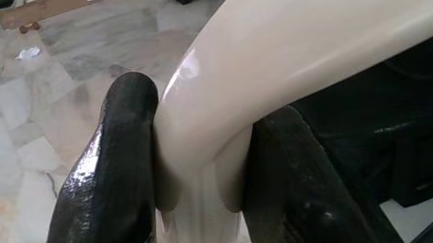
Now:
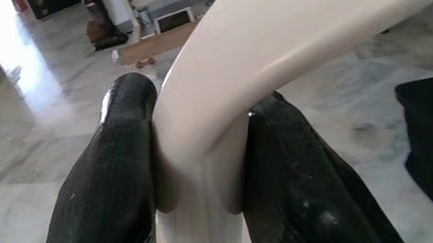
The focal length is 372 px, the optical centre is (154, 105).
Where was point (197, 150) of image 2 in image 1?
moved
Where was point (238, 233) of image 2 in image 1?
on the gripper
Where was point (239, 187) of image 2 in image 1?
on the gripper
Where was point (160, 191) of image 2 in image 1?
on the gripper
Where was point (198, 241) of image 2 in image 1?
on the gripper
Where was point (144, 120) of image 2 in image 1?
on the gripper
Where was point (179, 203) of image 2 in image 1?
on the gripper
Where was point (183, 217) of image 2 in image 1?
on the gripper
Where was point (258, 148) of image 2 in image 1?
on the gripper
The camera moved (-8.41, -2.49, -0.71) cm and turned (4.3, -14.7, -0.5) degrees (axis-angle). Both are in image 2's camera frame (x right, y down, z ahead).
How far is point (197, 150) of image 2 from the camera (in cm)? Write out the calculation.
Match in image 1: it moved, so can't triangulate
Estimated depth ~ 6.8 cm
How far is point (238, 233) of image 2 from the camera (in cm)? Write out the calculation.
Match in image 1: it moves with the camera, so can't triangulate
Estimated depth ~ 9.7 cm
